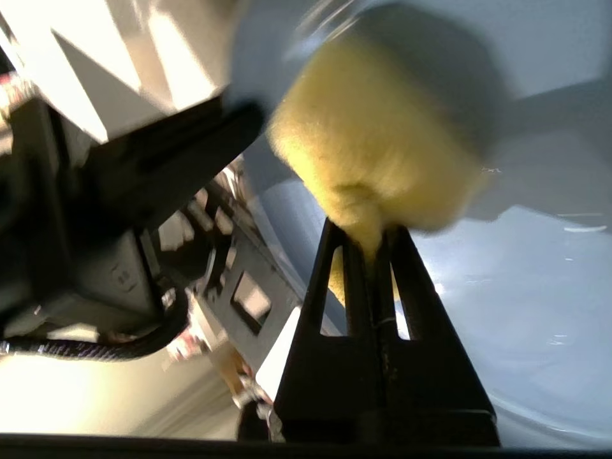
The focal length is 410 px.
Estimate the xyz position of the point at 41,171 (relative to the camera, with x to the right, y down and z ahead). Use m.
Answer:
(-0.099, -0.022, 0.157)

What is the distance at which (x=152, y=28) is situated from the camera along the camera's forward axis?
0.877 ft

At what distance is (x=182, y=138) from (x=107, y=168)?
0.032 meters

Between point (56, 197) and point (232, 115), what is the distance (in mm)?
75

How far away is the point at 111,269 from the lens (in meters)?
0.163

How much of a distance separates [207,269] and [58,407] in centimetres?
349.1

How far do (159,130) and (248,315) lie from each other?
32.1cm

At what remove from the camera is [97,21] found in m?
0.359

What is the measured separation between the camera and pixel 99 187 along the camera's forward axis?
0.546 ft

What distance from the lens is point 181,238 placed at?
42.3 centimetres

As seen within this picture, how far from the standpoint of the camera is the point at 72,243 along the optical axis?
151 mm

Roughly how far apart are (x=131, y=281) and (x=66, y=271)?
0.029 metres

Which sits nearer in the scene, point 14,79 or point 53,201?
point 53,201

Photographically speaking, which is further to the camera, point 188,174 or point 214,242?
point 214,242

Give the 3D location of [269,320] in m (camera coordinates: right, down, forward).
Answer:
(-0.037, 0.094, 0.425)

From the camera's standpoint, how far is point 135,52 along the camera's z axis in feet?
1.042

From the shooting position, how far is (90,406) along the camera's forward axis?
325.4 cm

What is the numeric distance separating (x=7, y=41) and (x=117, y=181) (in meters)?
1.076

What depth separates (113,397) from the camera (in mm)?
3328

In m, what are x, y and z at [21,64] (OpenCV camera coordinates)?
(-0.686, -0.400, 1.015)

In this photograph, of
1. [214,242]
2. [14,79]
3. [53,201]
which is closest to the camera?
[53,201]

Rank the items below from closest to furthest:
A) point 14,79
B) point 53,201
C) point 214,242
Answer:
1. point 53,201
2. point 214,242
3. point 14,79

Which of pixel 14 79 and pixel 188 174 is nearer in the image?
pixel 188 174
